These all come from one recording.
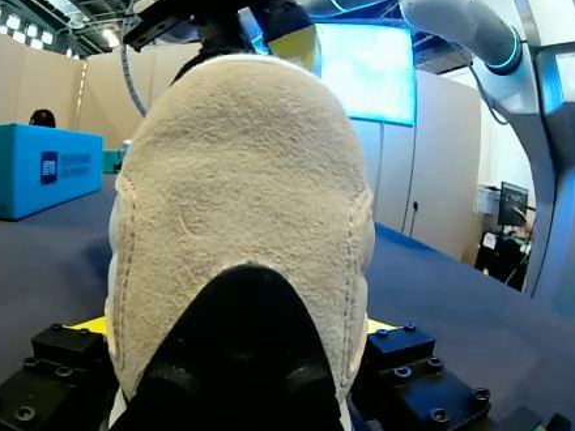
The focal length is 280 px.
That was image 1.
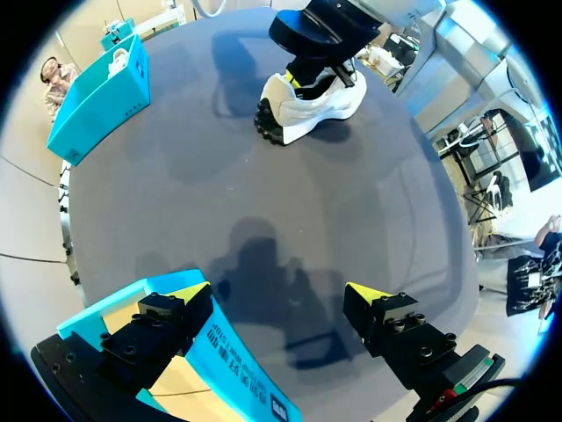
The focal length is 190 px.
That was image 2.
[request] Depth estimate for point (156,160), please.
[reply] Approx. 290 mm
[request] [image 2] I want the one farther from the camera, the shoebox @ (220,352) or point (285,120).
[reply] Point (285,120)
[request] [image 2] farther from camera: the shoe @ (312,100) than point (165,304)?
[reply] Yes
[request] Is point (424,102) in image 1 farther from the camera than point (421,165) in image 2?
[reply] Yes
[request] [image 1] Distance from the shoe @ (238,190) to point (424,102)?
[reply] Approx. 2690 mm
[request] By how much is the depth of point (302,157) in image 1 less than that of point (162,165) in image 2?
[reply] 226 mm
